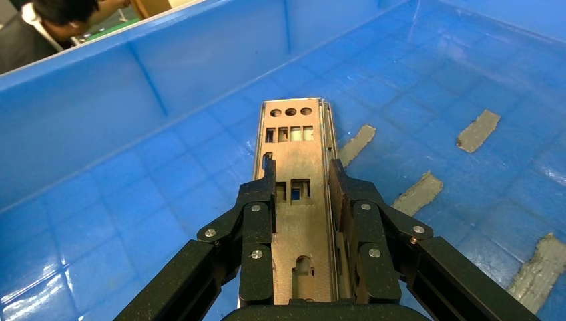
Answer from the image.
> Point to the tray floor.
(167,180)
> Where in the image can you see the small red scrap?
Not in frame.
